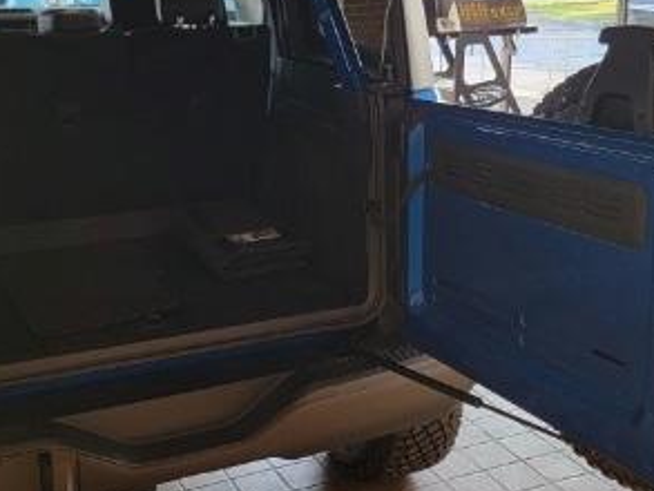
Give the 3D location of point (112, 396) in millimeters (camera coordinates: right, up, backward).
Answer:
(-452, -317, -2094)

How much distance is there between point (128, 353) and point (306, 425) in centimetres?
41

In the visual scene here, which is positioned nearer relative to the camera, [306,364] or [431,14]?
[306,364]

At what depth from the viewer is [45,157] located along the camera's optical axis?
3.26 metres

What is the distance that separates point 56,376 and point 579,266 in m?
1.07

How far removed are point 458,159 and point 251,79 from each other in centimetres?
128

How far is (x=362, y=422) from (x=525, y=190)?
2.08ft

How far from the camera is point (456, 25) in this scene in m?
7.25

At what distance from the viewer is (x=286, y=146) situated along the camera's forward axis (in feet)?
9.83

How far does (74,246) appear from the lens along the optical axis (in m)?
3.28

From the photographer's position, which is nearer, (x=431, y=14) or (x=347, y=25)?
(x=347, y=25)

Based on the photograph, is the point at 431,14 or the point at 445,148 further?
the point at 431,14

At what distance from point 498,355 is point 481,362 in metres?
0.07

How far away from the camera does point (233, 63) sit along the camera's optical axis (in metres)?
3.31

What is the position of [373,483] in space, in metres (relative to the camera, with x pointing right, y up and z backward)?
(0.14, -0.70, -2.96)

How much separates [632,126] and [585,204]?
12.7 inches

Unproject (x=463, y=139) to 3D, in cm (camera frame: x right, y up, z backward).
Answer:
(29, 23, -215)

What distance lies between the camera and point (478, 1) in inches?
292

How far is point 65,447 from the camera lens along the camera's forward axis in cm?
190

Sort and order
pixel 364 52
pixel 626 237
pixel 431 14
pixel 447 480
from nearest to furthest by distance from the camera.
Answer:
pixel 626 237, pixel 364 52, pixel 447 480, pixel 431 14

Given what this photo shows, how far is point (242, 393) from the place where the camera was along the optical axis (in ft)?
7.03

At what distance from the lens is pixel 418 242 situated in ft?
7.72

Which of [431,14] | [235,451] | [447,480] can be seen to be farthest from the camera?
[431,14]
